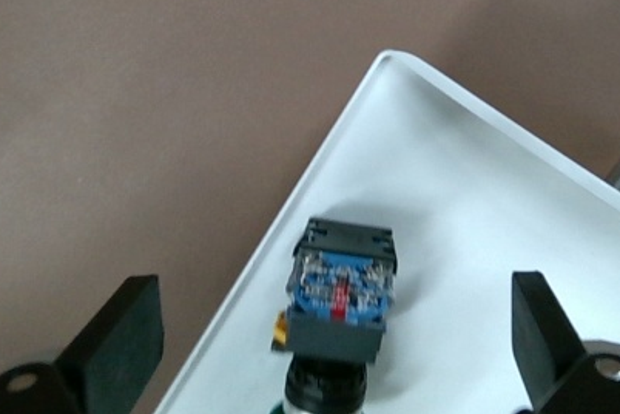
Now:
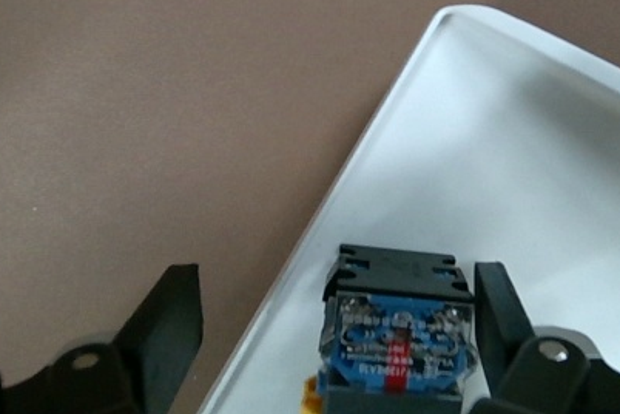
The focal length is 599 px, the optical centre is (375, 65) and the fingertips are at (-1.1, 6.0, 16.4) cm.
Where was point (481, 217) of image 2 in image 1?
[409, 201]
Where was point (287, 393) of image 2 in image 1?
[267, 318]
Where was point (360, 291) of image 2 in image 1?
[315, 250]
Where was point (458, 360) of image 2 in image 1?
[382, 300]
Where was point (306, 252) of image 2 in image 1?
[282, 222]
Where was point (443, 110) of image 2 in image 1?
[386, 124]
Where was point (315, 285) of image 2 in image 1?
[288, 242]
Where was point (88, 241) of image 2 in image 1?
[121, 206]
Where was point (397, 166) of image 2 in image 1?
[351, 163]
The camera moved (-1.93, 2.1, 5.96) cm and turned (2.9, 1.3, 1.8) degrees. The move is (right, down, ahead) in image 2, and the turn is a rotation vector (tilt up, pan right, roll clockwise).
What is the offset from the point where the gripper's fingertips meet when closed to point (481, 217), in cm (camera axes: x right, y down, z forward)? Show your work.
Same point in image 1: (409, 201)
Lens distortion: small
Corrected for the turn = (409, 201) rotated by (-2.9, -1.3, -1.8) degrees = (401, 232)
Disparity in x = 401 - 481 = -80 px
Pixels from centre = 401 - 375 = 26 px
Depth = (focal length × move right - pixels from centre × move ahead) / disparity = (599 × (-1.93) - 26 × 5.96) / (-80) = (-1156.07 - 154.96) / (-80) = -1311.03 / (-80) = 16.4 cm
Right of the camera = (x - centre x) × depth / focal length = (481 - 375) × 16.4 / 599 = 2.9 cm
Down from the camera = (y - centre y) × depth / focal length = (217 - 65) × 16.4 / 599 = 4.2 cm
Offset = (right, down, depth) - fingertips = (2.9, 4.2, 16.4) - (-1.1, 6.0, 16.4) = (4.0, -1.8, 0.0) cm
Between the fingers? maybe
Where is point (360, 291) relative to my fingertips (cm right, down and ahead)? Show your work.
Same point in image 1: (315, 250)
Lens distortion: small
Corrected for the turn = (315, 250) rotated by (-2.9, -1.3, -1.8) degrees = (307, 286)
Disparity in x = 307 - 360 = -53 px
Pixels from centre = 307 - 375 = -68 px
Depth = (focal length × move right - pixels from centre × move ahead) / disparity = (599 × (-1.93) - (-68) × 5.96) / (-53) = (-1156.07 - (-405.28)) / (-53) = -750.79 / (-53) = 14.2 cm
Right of the camera = (x - centre x) × depth / focal length = (360 - 375) × 14.2 / 599 = -0.4 cm
Down from the camera = (y - centre y) × depth / focal length = (291 - 65) × 14.2 / 599 = 5.4 cm
Offset = (right, down, depth) - fingertips = (-0.4, 5.4, 14.2) - (-1.1, 6.0, 16.4) = (0.7, -0.6, -2.2) cm
Between the fingers? yes
